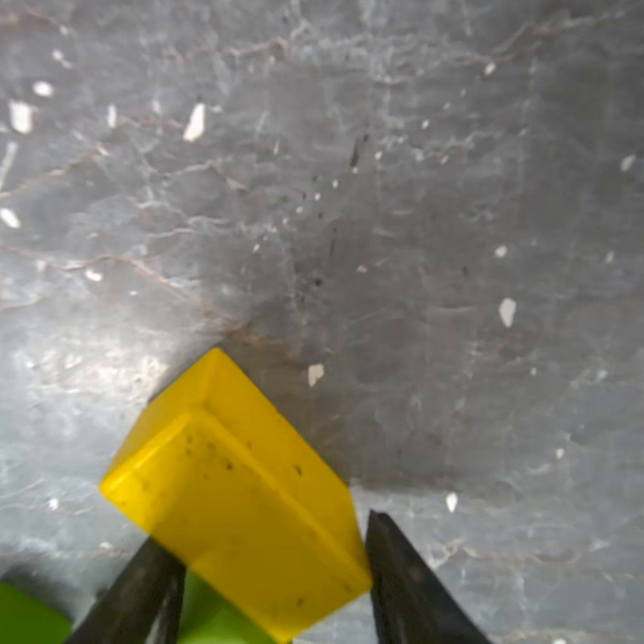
Prompt: how far sideways is the green block located at (8, 618) from the tool tip
Answer in cm.
Response: 8.5 to the left

Prompt: Find the depth of the green block located at (8, 618). Answer in cm.
Response: 11.0

Prompt: In gripper coordinates, how is the yellow block located at (216, 477) offset from the fingertips? Answer in cm.
Response: 1.4 to the left / 3.1 up / 1.2 back

Prompt: Using the camera on my hand, how far up or down is the green block located at (8, 618) from where I point? Answer in cm.
Response: 3.7 down

